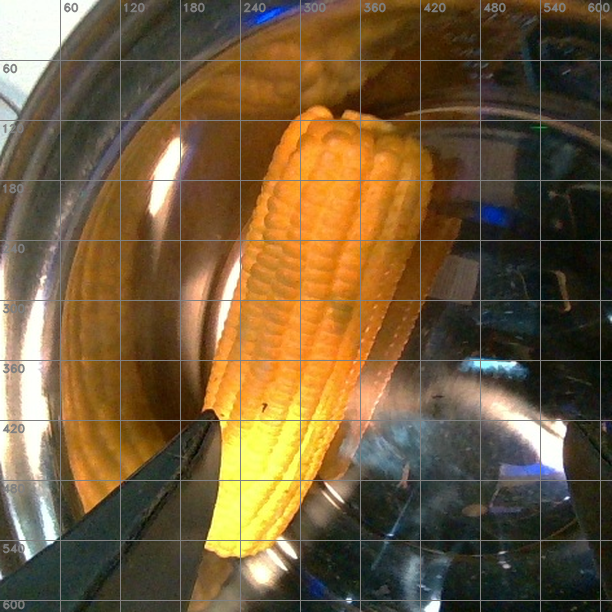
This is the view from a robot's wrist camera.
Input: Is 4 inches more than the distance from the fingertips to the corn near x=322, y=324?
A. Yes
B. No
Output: A
